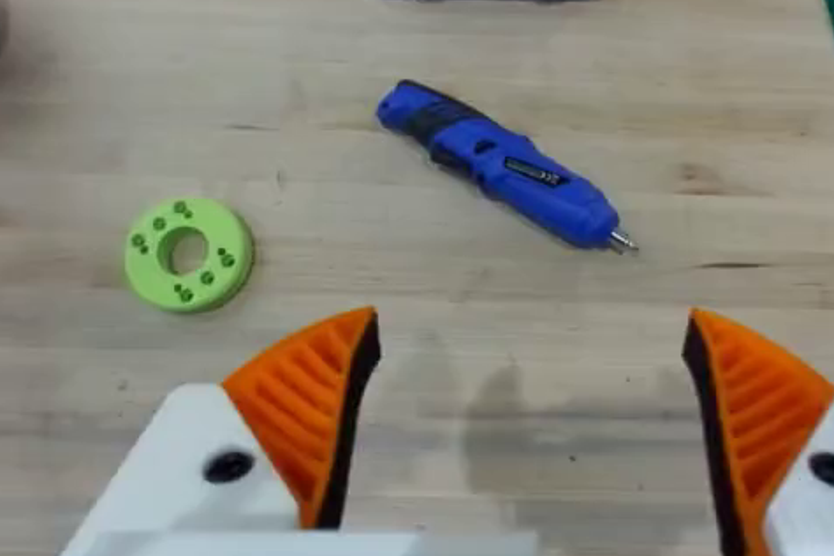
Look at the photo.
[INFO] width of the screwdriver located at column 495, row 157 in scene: 5.2 centimeters
